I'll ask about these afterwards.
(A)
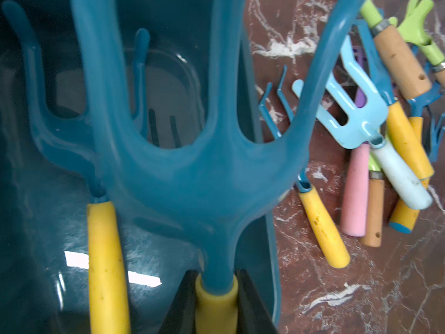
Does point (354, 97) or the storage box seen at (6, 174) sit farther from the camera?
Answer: Point (354, 97)
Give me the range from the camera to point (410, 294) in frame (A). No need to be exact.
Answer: 0.33m
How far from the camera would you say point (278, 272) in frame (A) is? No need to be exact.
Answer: 0.13m
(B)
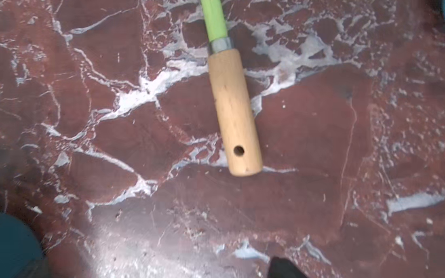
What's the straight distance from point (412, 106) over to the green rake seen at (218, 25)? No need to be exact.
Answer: 0.14m
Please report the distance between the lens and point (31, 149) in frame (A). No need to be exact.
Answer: 0.12m
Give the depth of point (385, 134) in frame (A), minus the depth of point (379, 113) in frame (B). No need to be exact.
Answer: 0.05m
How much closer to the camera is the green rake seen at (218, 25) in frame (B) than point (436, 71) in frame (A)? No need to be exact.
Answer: 0.10m
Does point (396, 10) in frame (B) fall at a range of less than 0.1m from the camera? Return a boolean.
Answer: False
